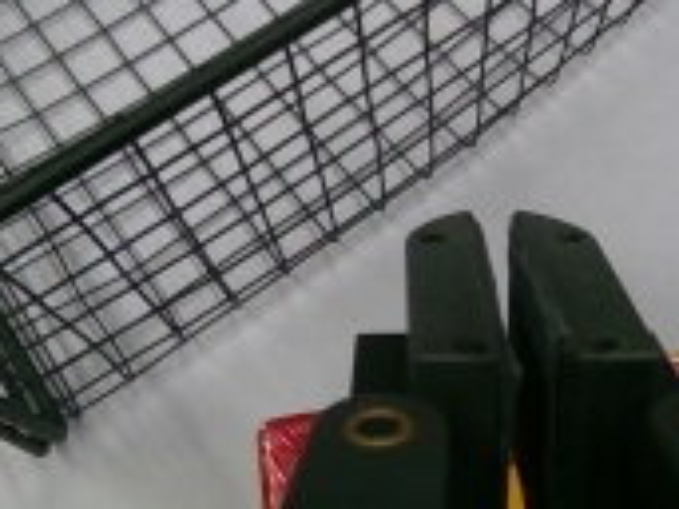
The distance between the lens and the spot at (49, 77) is 0.227 m.
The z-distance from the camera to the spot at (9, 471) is 0.189 m.
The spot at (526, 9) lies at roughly 0.219 m from the camera.
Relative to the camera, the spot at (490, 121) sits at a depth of 0.206 m.
